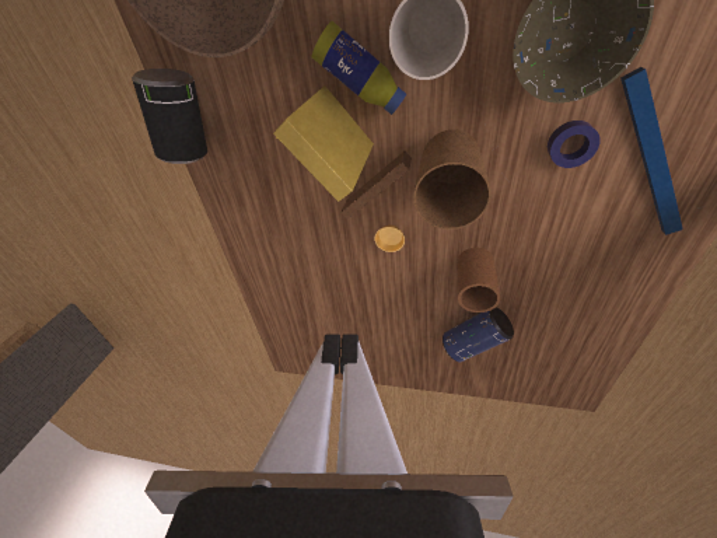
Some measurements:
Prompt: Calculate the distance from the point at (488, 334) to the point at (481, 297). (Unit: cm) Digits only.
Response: 9.4

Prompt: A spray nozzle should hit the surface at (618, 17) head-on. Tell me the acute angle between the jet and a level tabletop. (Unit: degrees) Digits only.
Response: 30

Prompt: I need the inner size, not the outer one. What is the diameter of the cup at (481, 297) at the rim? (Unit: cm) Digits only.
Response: 5.3

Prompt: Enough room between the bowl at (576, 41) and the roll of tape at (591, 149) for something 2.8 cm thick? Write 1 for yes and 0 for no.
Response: 1

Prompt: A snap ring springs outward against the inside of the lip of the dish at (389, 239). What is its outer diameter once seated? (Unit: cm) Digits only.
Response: 4.8

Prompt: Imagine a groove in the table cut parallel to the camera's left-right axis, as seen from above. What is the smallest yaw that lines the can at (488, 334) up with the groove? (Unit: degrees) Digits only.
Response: 52

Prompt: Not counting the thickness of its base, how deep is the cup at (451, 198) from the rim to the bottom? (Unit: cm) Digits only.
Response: 11.5

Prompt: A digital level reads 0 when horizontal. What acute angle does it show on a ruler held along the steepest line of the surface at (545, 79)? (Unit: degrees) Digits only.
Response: 60

